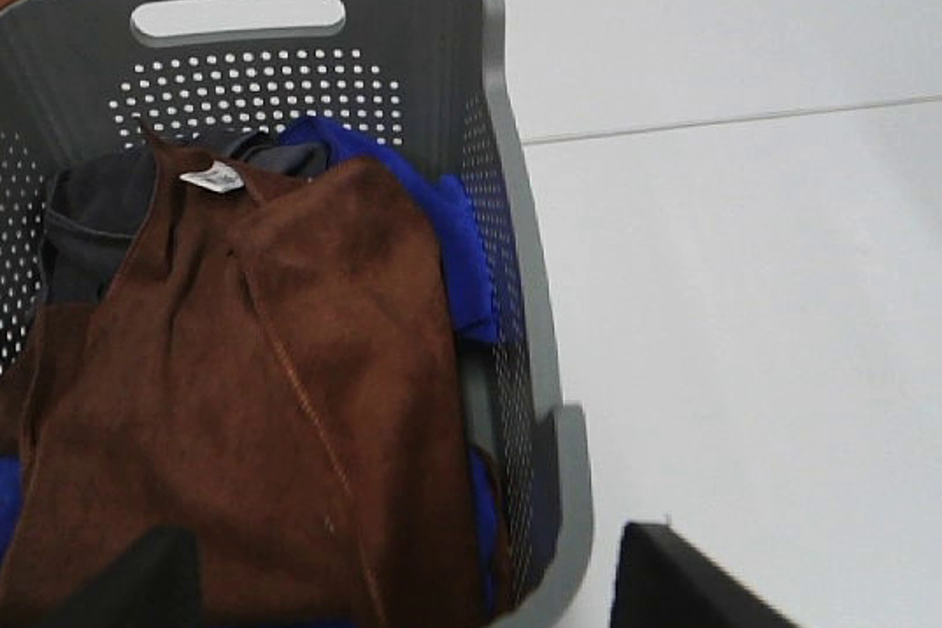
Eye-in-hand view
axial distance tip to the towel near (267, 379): 24.7 centimeters
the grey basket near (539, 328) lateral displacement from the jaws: 5.3 centimeters right
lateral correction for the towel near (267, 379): 5.6 centimeters left
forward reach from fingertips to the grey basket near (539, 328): 19.9 centimeters
